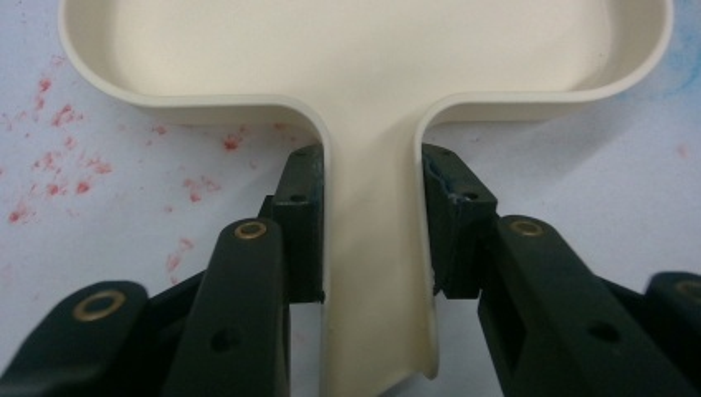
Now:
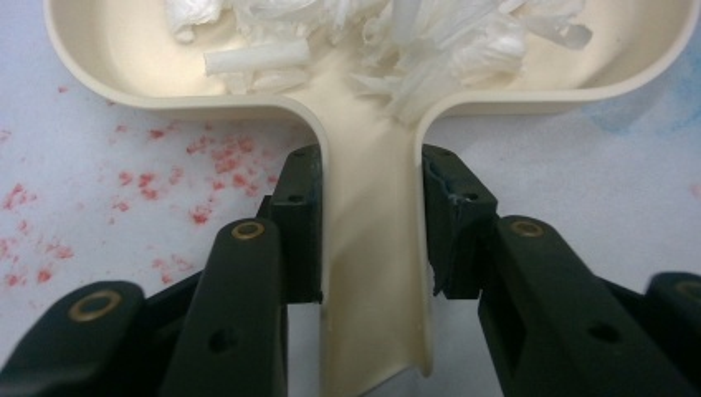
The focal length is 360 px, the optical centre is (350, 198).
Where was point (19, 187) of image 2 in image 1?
[67, 108]
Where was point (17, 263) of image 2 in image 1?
[59, 175]
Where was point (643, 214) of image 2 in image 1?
[633, 168]
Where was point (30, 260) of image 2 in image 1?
[71, 173]
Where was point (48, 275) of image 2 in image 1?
[86, 188]
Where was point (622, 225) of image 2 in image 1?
[614, 177]
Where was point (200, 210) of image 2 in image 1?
[232, 139]
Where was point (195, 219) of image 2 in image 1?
[226, 146]
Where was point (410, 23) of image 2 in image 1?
out of view
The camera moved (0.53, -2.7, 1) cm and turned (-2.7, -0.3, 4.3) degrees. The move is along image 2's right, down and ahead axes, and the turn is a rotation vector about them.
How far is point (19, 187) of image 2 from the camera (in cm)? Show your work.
In image 1: (67, 108)
Lens distortion: small
Without the rotation = (67, 108) rotated by (2.7, 0.3, -4.3) degrees = (60, 112)
Shift in y = 112 - 187 = -75 px
Pixels from centre = 112 - 198 = -86 px
Depth = (focal length * move down - pixels from centre * move ahead) / shift = (360 * (-2.7) - (-86) * 1) / (-75) = (-972 - (-86)) / (-75) = -886 / (-75) = 11.8 cm
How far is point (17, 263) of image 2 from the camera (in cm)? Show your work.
In image 1: (59, 175)
Lens distortion: small
Without the rotation = (59, 175) rotated by (2.7, 0.3, -4.3) degrees = (60, 180)
Shift in y = 180 - 263 = -83 px
Pixels from centre = 180 - 198 = -18 px
Depth = (focal length * move down - pixels from centre * move ahead) / shift = (360 * (-2.7) - (-18) * 1) / (-83) = (-972 - (-18)) / (-83) = -954 / (-83) = 11.5 cm
